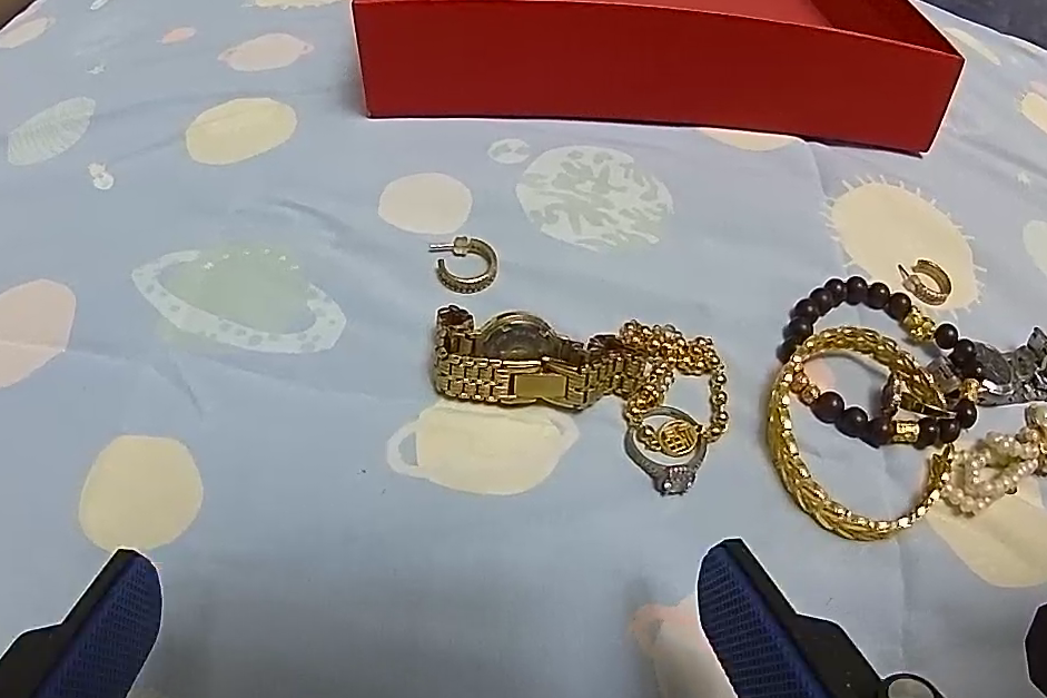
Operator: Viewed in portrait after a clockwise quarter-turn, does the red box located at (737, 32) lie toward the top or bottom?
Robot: bottom
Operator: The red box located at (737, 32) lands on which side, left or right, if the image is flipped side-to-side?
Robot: left
